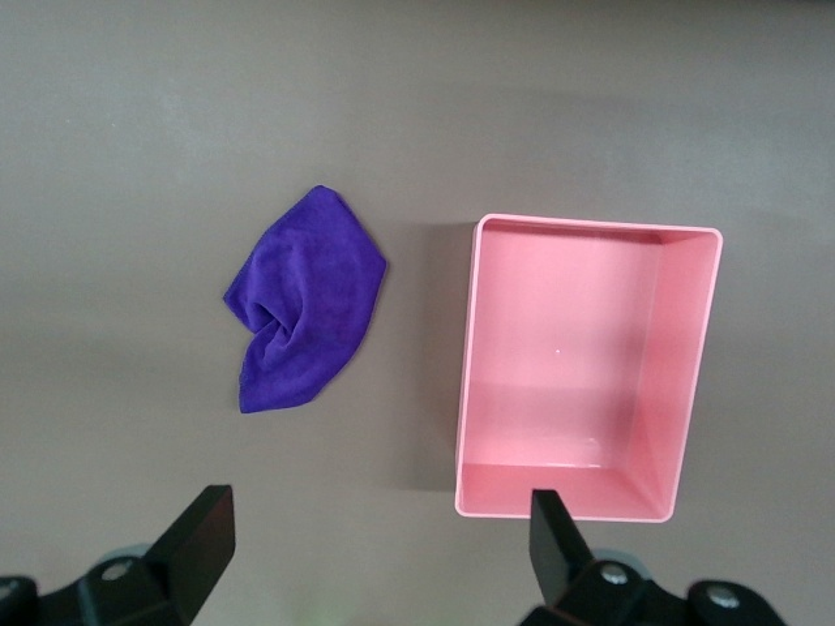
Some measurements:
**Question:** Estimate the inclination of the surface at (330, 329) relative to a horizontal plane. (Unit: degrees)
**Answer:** 17

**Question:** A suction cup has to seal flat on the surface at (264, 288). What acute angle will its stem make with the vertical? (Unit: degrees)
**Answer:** 18

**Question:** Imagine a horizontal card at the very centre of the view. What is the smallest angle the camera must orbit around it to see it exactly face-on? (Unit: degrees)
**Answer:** 12

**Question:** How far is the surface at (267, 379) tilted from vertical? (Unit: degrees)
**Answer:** 82

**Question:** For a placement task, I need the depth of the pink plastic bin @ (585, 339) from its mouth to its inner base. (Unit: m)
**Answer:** 0.09

